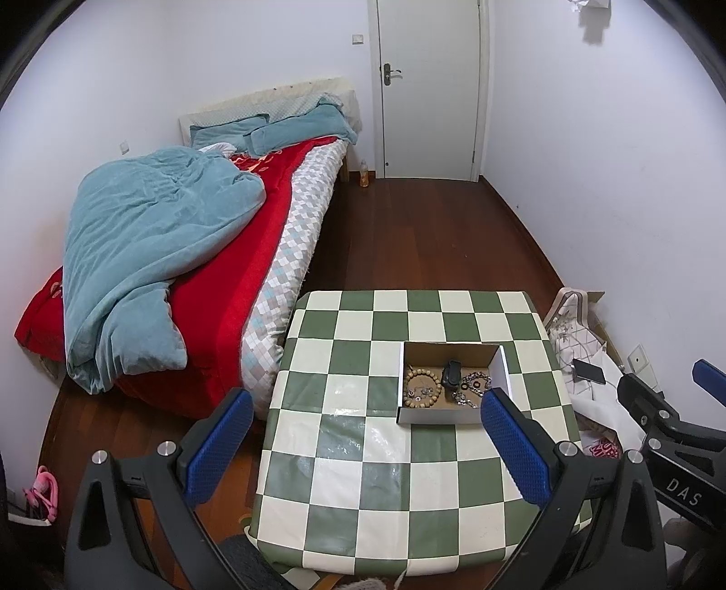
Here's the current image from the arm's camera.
the point at 272,104 → the checkered table located at 354,472 length:
2371 mm.
the point at 289,416 observed depth:
445 mm.
the point at 272,104-the checkered table located at 354,472 closer to camera:
The checkered table located at 354,472.
